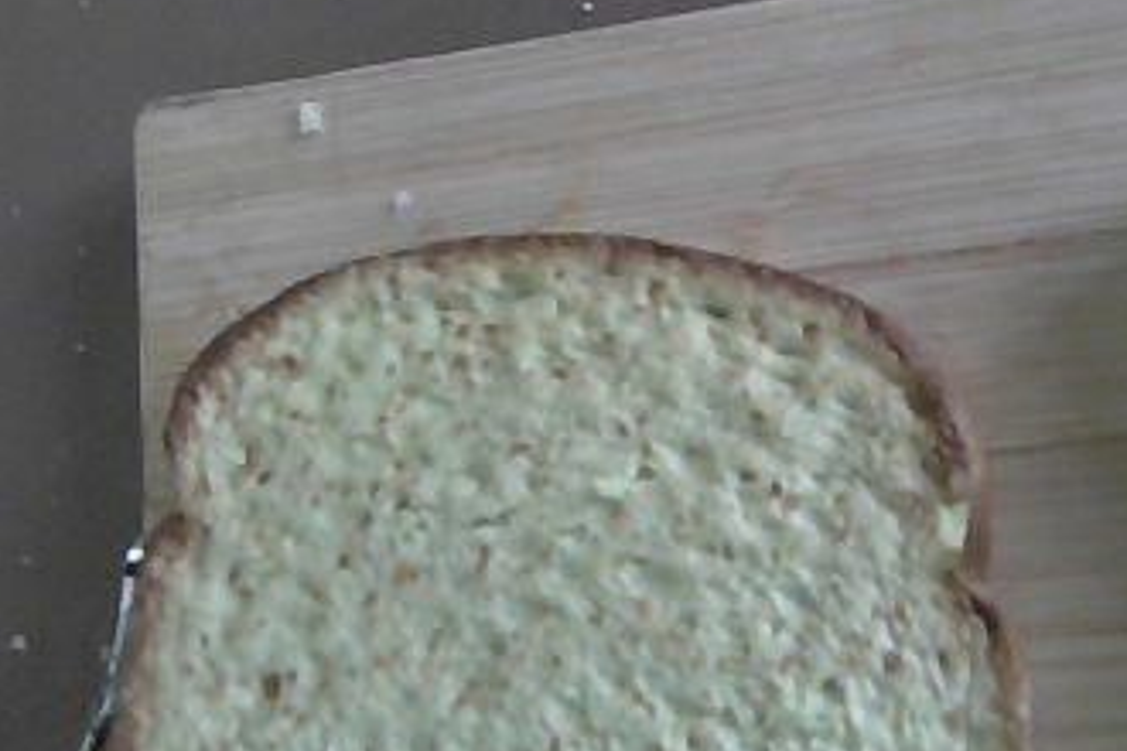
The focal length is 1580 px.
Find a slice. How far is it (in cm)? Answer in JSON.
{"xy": [575, 715], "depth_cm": 18.1}
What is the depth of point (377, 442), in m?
0.19
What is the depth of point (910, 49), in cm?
20.5
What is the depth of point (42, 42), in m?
0.26
